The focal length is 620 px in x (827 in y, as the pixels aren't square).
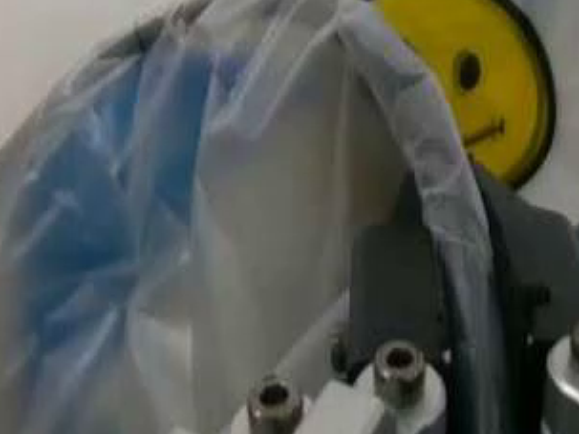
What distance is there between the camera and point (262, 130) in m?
0.15

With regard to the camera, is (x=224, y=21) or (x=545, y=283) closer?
(x=545, y=283)

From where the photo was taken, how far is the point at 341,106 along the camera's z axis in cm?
14.4

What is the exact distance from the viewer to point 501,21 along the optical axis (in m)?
0.34

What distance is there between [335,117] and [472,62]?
0.22 m

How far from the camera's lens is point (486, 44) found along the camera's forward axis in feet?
1.12

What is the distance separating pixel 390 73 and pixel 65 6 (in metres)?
0.47

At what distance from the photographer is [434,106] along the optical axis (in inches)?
4.35

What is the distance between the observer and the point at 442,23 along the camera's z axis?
33.2 centimetres

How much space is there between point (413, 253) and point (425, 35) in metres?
0.25

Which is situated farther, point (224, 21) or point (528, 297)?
point (224, 21)

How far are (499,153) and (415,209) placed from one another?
279 millimetres

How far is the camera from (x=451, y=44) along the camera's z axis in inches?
13.27

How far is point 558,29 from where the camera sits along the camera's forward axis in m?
0.33

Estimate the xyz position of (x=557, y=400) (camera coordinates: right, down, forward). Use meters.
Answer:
(0.035, 0.018, 0.078)

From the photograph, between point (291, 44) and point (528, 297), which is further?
point (291, 44)

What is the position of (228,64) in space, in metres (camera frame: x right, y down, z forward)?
(-0.015, -0.028, 0.157)

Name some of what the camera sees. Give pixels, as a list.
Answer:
- bag (153, 213)
